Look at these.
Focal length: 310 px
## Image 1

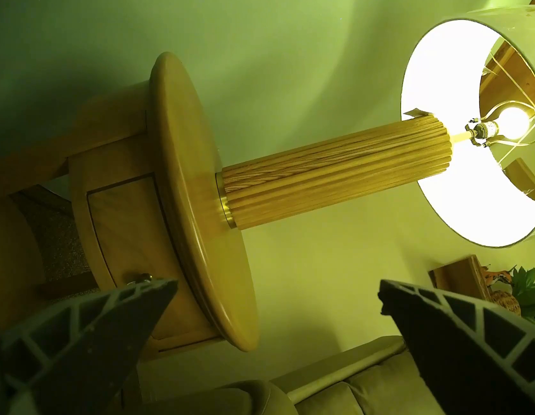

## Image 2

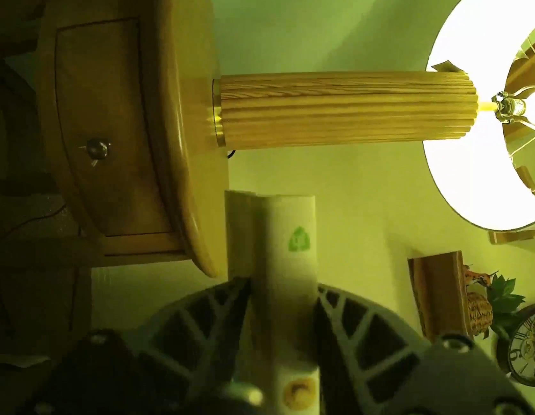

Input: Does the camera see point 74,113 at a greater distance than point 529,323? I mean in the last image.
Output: No
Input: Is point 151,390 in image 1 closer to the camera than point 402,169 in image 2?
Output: Yes
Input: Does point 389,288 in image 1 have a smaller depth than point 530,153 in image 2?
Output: Yes
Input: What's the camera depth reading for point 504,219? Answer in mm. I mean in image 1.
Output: 619
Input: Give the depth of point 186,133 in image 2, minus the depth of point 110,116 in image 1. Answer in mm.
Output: -102
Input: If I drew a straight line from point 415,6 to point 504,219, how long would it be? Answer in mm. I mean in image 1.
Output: 537
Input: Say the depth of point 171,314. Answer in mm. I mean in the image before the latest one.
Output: 357
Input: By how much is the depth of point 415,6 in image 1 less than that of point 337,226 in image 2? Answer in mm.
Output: 629
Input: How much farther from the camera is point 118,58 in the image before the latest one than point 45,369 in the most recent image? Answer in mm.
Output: 228
